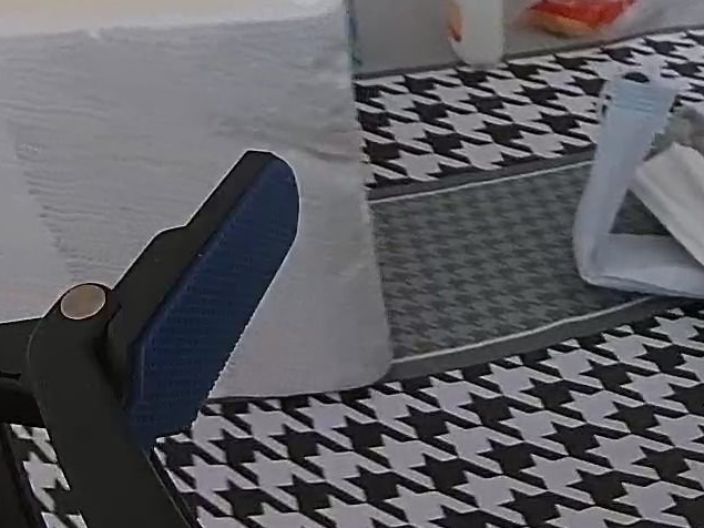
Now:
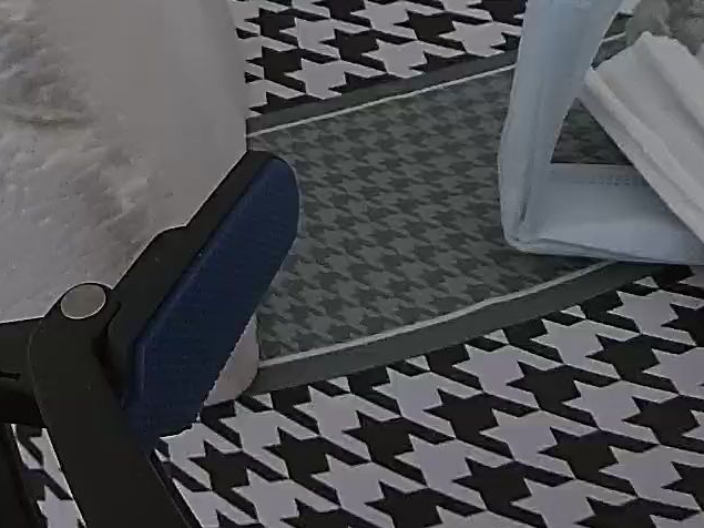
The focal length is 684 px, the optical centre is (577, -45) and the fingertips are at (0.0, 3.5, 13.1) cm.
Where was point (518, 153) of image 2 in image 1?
[593, 216]
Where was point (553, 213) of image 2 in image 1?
[614, 262]
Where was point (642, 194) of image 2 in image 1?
[677, 251]
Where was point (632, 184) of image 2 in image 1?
[670, 245]
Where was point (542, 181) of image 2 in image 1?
[606, 242]
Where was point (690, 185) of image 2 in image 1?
out of view
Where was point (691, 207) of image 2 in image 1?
out of view
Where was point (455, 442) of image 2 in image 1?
[543, 411]
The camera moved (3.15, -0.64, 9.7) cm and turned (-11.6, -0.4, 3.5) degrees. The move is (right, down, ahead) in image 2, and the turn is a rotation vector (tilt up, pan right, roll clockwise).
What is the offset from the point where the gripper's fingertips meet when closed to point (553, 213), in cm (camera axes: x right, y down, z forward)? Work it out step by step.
Match in image 1: (614, 262)
Lens distortion: too large to triangulate
Depth by eye ~ 20.1 cm
Right of the camera ~ -0.7 cm
Down from the camera ~ 8.0 cm
From the fingertips = (right, down, depth) - fingertips = (-0.7, 8.0, 20.1) - (0.0, 3.5, 13.1) = (-0.7, 4.5, 7.0) cm
Between the fingers? no
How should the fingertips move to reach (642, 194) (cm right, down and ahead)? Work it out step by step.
Match in image 1: (677, 251)
Lens distortion: too large to triangulate
Depth by eye ~ 21.5 cm
Right of the camera ~ 2.1 cm
Down from the camera ~ 7.9 cm
From the fingertips = (right, down, depth) - fingertips = (2.1, 7.9, 21.5) - (0.0, 3.5, 13.1) = (2.1, 4.4, 8.4) cm
Between the fingers? no
